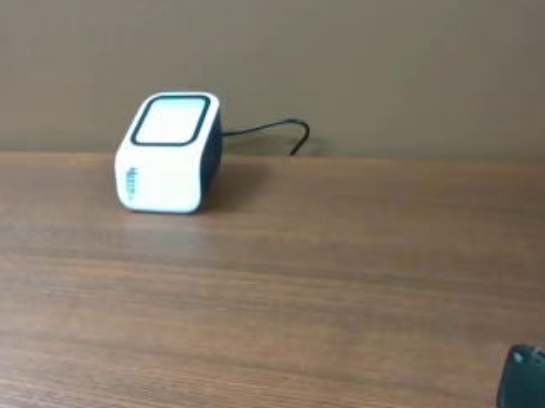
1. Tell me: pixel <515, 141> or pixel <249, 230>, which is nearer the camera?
Pixel <249, 230>.
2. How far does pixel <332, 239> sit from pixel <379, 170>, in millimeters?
144 millimeters.
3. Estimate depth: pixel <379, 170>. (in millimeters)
590 millimeters.
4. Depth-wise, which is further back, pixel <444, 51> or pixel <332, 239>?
Pixel <444, 51>.
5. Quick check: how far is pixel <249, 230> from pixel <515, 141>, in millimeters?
308 millimeters.
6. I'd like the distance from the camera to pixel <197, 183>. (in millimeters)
516 millimeters.
